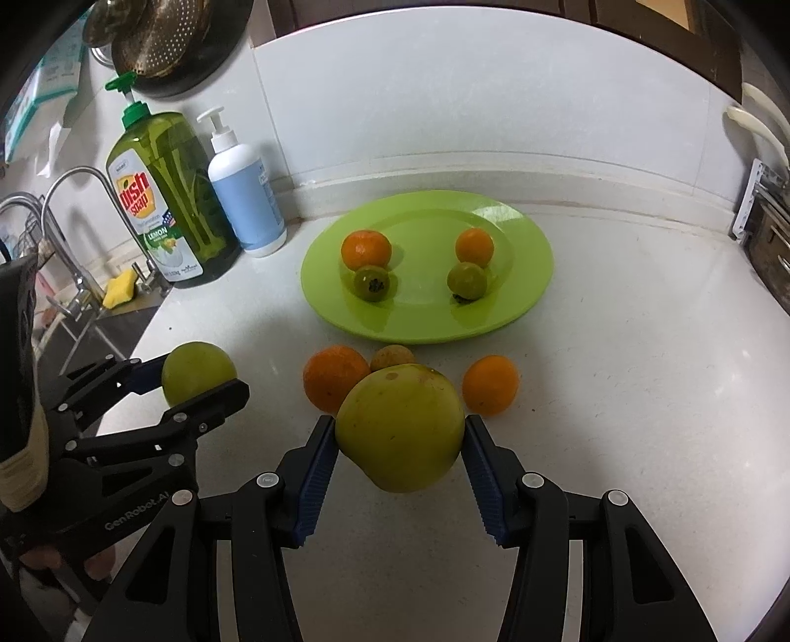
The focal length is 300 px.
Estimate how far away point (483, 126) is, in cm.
27.0
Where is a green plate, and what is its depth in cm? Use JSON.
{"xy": [523, 292], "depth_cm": 20.7}
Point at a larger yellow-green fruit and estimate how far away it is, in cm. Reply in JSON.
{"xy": [400, 424], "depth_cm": 9.6}
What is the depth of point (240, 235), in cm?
29.6
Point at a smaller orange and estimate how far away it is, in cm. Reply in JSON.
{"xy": [490, 384], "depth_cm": 15.7}
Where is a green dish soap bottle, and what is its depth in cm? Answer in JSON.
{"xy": [167, 197], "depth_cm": 22.1}
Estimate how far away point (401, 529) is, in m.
0.137
